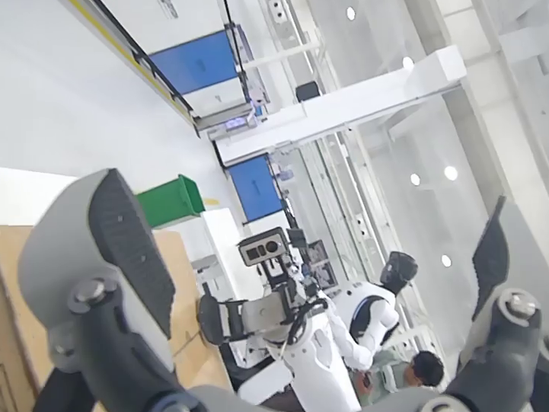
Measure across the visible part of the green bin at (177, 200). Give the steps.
Actual span ≈ 23.0 cm
Edges: (163, 184), (179, 221)
Span in pixels = √((179 - 163)² + (221 - 184)²) = 40 px
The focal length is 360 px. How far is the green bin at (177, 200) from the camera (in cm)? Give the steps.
Depth = focal length · actual span / span in pixels = 360 · 23.0 / 40 = 207.0 cm
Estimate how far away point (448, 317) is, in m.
6.607
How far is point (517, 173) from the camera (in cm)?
512.7
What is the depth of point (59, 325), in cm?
7.5
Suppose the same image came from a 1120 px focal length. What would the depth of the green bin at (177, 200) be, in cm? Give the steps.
Depth = focal length · actual span / span in pixels = 1120 · 23.0 / 40 = 644.0 cm
